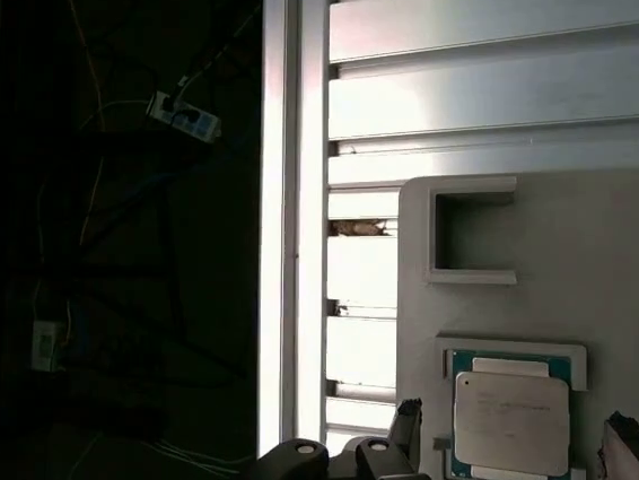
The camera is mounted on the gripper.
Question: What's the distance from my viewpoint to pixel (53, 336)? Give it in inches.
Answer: ~47.9 inches.

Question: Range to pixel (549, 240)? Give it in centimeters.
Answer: ~16.3 centimeters.

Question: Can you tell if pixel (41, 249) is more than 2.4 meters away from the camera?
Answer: No.

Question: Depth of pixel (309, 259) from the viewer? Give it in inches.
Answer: ~7.5 inches.

